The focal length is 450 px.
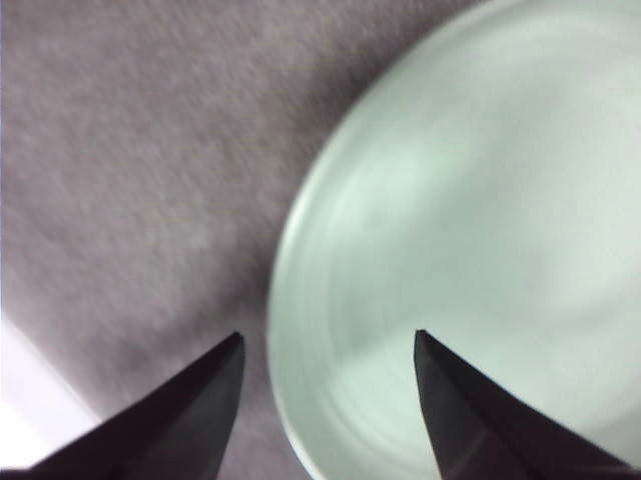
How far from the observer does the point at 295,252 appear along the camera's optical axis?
13.0cm

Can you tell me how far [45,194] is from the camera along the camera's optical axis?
0.418 ft

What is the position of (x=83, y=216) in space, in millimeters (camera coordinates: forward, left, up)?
(131, 71, 6)

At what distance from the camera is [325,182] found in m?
0.120

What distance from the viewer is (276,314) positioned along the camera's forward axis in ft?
0.436

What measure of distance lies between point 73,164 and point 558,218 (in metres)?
0.161

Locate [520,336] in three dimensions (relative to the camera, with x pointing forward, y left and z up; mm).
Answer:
(178, -75, -38)

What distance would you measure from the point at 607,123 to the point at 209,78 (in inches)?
5.24

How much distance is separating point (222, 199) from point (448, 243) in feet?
0.257

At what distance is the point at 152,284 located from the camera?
0.461ft

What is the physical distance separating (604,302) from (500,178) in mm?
75

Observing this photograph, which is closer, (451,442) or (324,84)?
(451,442)

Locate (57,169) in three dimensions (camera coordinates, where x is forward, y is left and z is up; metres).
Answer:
(0.126, 0.075, 0.019)

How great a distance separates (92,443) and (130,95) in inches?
3.59

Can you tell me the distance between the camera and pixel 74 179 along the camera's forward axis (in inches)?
5.03

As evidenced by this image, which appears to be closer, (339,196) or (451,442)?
(451,442)

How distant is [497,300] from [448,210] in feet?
0.144

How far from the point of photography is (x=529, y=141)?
152 mm

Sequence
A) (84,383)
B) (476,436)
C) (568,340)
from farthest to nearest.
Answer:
(568,340) → (84,383) → (476,436)

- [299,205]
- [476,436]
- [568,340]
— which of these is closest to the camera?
[476,436]

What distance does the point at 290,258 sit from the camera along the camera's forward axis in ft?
0.421

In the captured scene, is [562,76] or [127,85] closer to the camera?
[127,85]

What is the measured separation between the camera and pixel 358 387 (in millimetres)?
168
